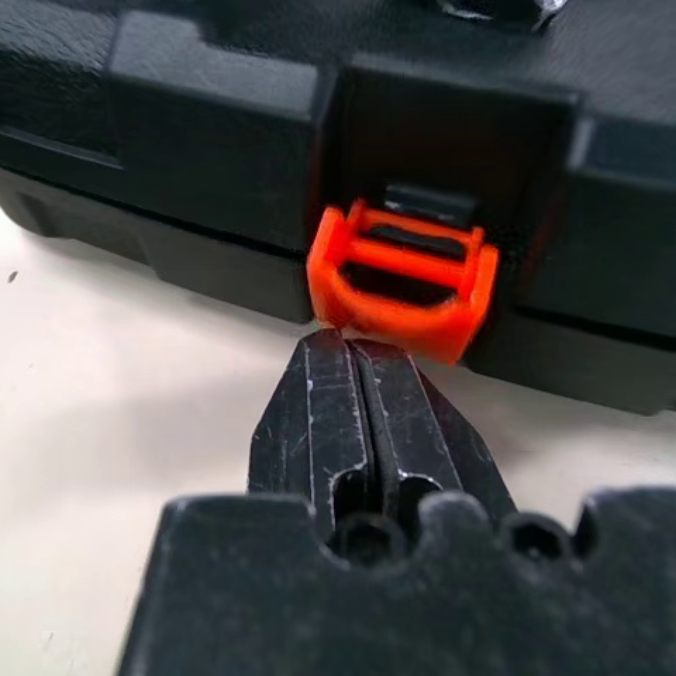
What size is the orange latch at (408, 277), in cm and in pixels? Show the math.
True size ≈ 2.8 cm
Endpoints: (311, 247), (489, 303)
Size in the image = √((489 − 311)² + (303 − 247)²) = 187 px
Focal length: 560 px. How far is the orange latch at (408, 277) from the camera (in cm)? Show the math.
Distance = focal length × true size ÷ size in the image = 560 × 2.8 ÷ 187 = 8.4 cm
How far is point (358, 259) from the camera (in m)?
0.089
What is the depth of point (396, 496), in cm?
6.0
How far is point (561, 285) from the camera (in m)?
0.086
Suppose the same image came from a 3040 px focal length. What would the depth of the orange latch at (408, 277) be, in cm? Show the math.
Distance = focal length × true size ÷ size in the image = 3040 × 2.8 ÷ 187 = 45.5 cm
